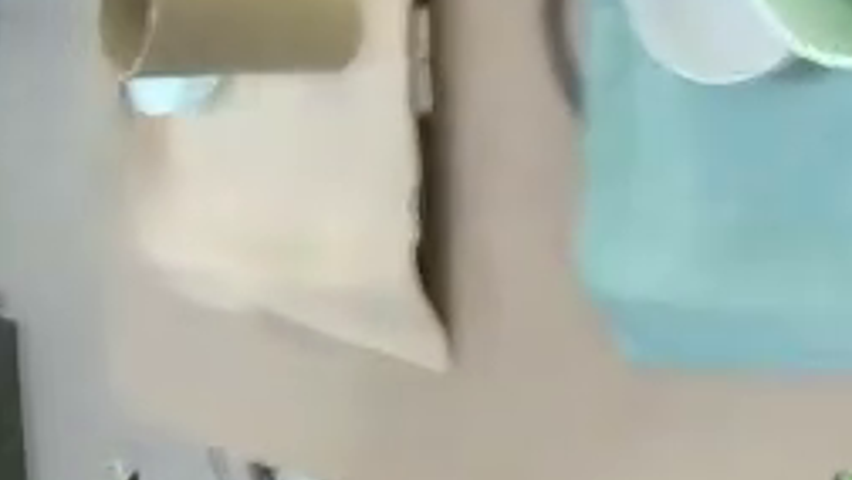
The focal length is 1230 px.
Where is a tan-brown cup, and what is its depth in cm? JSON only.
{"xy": [180, 11], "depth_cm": 70.6}
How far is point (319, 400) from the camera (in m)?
0.873
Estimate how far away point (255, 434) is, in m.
0.948
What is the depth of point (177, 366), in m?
1.046
